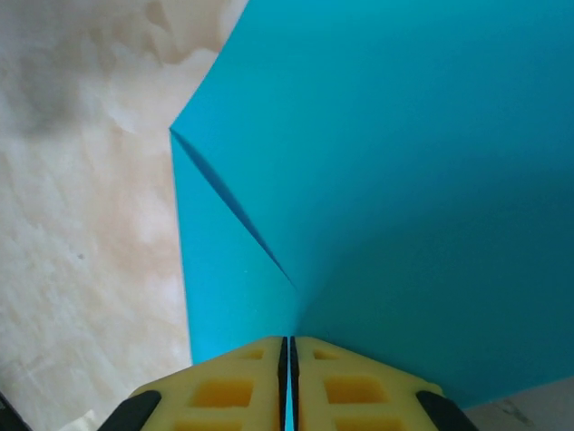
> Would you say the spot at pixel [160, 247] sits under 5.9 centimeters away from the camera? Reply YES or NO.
NO
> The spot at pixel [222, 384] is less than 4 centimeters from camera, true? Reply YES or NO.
NO
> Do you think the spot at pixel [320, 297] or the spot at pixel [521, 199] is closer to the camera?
I'd say the spot at pixel [521, 199].
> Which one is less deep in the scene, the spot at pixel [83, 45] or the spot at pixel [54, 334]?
The spot at pixel [83, 45], it seems.
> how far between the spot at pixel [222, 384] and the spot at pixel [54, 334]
They're about 19.8 centimeters apart.
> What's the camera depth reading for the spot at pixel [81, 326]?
19.2 centimeters, roughly.
